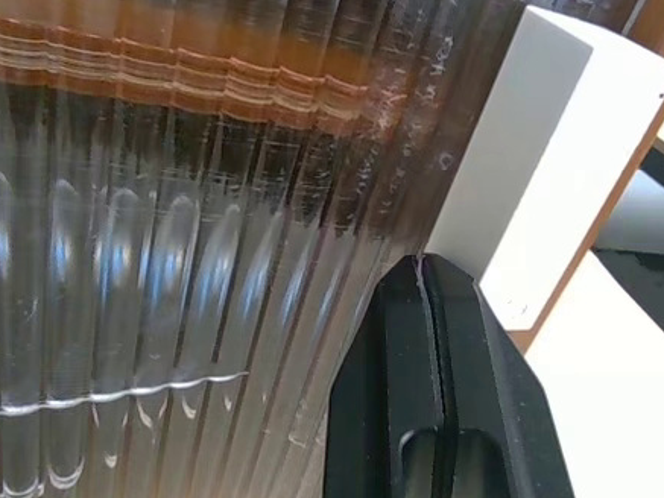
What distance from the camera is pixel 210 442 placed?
0.163 meters

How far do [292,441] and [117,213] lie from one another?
0.292 feet

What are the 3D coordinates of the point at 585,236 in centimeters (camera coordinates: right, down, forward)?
(4.6, -0.2, 10.6)

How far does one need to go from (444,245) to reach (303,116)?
3.5cm

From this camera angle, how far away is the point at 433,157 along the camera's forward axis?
0.121m

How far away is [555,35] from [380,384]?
59 millimetres

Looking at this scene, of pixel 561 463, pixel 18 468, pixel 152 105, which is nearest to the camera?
pixel 561 463

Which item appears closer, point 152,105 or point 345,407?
point 345,407

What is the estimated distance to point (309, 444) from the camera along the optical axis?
173mm

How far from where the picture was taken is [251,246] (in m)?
0.126

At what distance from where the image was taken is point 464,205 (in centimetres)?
10.4

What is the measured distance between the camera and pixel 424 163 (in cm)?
12.1

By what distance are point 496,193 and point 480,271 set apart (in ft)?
0.044

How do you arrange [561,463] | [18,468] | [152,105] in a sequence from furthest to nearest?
[18,468]
[152,105]
[561,463]

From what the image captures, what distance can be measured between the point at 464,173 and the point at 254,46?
4.1 centimetres

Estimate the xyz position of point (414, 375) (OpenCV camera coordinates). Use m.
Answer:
(0.010, 0.015, 0.073)

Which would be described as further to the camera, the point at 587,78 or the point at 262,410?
the point at 262,410

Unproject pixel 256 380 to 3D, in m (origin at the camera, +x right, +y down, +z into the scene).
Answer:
(-0.019, 0.033, 0.152)

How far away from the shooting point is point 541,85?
90 millimetres

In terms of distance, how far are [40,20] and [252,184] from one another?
0.144 feet

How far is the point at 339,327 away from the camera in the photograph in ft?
0.481

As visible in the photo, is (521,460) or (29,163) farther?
(29,163)

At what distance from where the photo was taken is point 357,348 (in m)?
0.083
